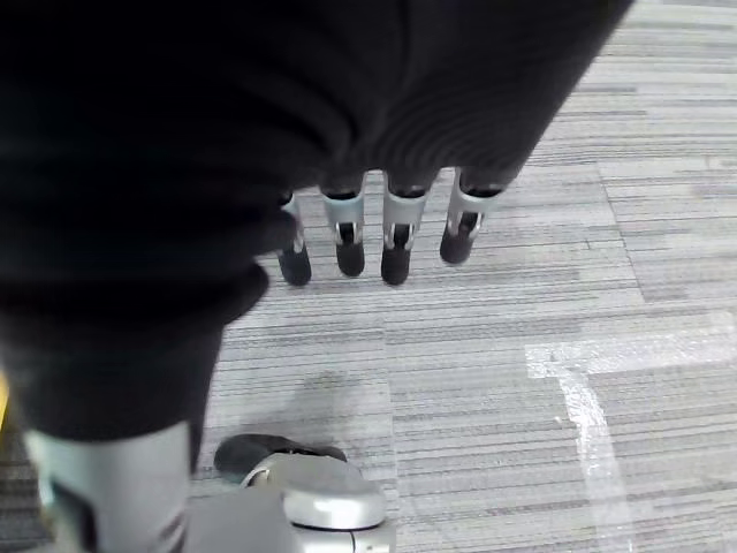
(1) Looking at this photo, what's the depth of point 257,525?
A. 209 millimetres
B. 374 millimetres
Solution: A
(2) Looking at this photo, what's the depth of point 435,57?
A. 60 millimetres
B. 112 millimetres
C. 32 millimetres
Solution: A
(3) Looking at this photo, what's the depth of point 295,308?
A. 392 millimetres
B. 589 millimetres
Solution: B
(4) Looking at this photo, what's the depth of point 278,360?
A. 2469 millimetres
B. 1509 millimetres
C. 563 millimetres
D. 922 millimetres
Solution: C
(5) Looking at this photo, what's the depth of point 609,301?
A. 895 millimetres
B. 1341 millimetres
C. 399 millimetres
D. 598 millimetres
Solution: D
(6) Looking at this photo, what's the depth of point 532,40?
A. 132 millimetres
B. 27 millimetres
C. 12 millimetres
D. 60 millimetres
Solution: D
